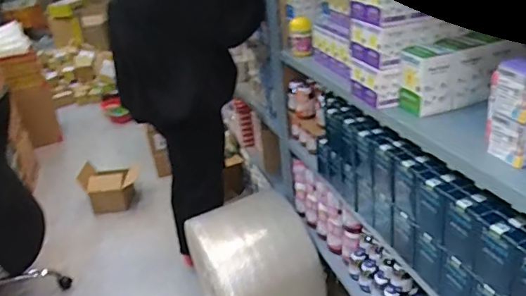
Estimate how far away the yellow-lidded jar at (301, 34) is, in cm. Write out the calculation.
Endpoints: (299, 15), (301, 57)
True size: about 13.0 cm
Size in the image = sqrt((301 - 299)^2 + (57 - 15)^2) = 42 px
Focal length: about 470 px
Distance = focal length * true size / size in the image = 470 * 13.0 / 42 = 145.5 cm
